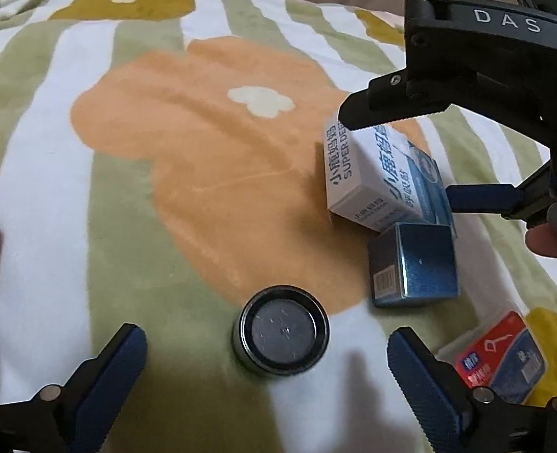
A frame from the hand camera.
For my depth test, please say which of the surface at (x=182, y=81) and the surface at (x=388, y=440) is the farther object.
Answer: The surface at (x=182, y=81).
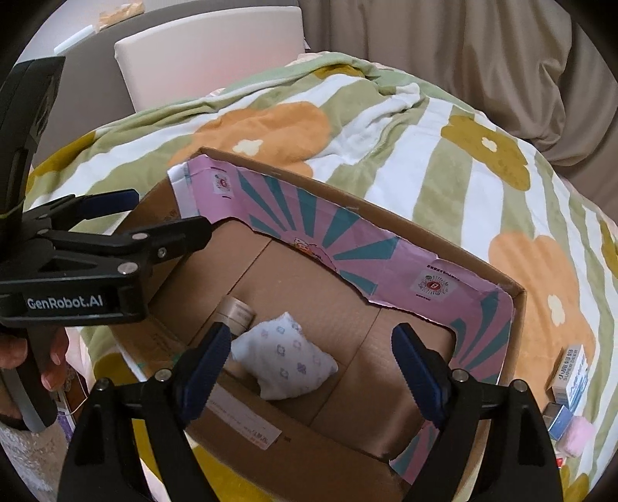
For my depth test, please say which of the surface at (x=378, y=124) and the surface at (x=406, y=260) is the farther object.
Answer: The surface at (x=378, y=124).
